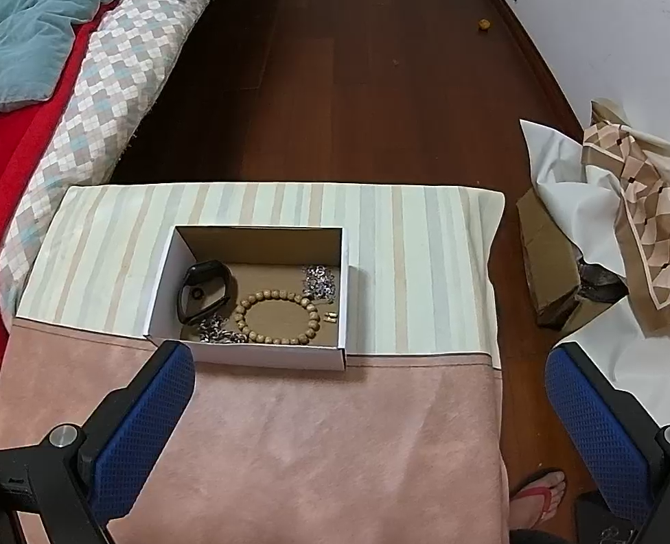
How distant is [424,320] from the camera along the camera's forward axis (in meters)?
0.426

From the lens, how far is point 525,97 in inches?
48.90

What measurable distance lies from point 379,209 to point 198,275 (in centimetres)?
22.1

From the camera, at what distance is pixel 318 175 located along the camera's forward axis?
109.8 centimetres

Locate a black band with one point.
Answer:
[202, 291]

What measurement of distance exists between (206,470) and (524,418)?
0.662 meters

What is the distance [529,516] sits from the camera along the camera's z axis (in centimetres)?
62.9

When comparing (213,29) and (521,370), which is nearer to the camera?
(521,370)

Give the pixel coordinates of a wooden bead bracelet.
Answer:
[277,318]

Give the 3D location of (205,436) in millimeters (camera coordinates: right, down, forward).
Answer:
(-127, 162, 379)

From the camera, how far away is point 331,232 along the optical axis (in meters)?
0.408

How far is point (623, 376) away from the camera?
628mm

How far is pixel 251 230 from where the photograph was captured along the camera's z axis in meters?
0.409

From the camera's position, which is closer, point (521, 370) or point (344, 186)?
point (344, 186)

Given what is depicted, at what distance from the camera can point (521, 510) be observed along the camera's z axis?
0.635 metres

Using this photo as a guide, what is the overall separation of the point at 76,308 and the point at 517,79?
1472mm

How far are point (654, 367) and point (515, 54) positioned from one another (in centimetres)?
128.8

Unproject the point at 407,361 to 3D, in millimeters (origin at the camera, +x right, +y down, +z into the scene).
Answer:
(70, 89, 406)
